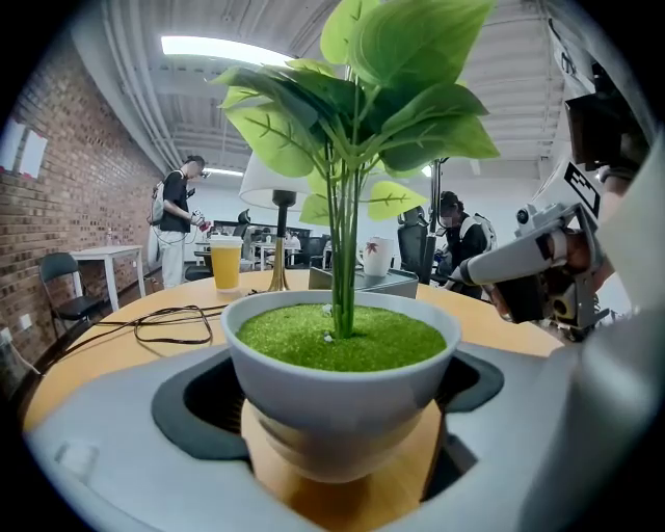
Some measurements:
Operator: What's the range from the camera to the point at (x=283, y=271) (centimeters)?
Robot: It's 25.7 cm away.
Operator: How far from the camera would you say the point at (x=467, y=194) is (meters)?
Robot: It's about 2.606 m away.
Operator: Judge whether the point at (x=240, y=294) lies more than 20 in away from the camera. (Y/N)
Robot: N.
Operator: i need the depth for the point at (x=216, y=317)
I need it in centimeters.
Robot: It's roughly 22.1 cm from the lens.
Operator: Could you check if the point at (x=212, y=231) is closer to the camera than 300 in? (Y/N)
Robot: Y.
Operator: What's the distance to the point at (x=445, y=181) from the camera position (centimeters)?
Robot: 289.9 cm or so.
